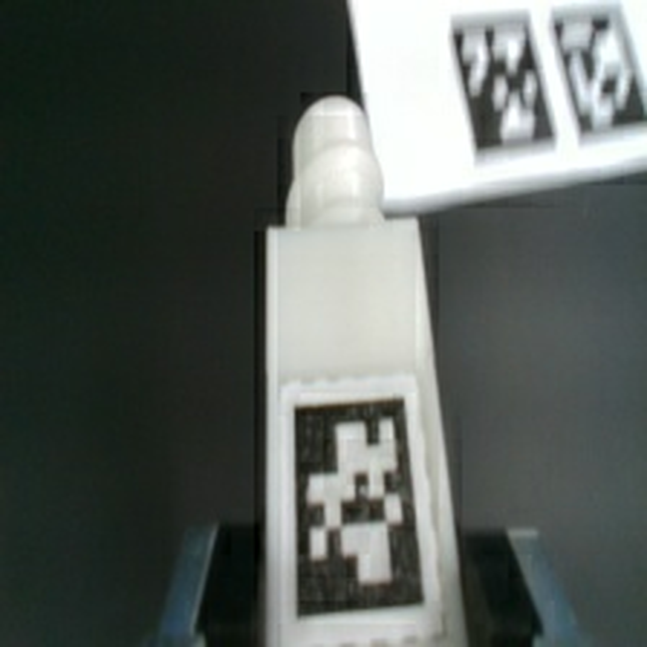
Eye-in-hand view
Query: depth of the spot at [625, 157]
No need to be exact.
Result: around 270 millimeters
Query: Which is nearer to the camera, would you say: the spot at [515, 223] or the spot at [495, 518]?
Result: the spot at [495, 518]
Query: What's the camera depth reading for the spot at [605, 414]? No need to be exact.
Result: around 233 millimeters
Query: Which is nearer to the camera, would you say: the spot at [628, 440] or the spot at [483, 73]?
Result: the spot at [628, 440]
